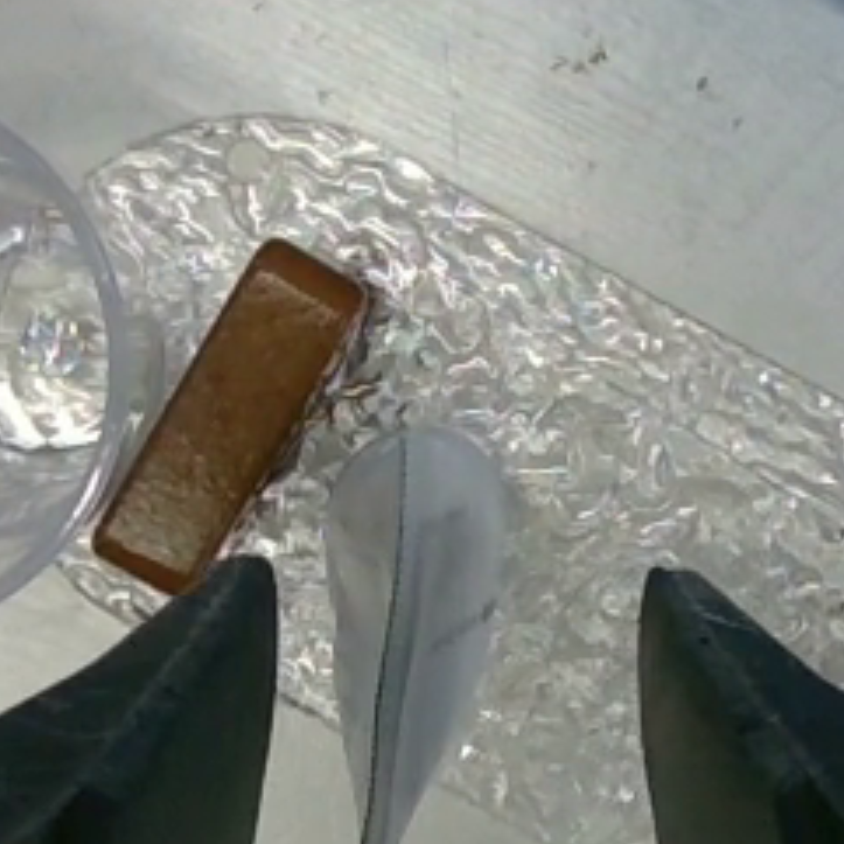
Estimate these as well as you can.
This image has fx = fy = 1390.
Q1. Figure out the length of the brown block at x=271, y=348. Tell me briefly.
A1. Maybe 5.8 cm.

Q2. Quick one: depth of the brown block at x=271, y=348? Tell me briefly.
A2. 21.9 cm from the camera.

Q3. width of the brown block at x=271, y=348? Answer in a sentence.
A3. I'd put it at 2.0 cm.

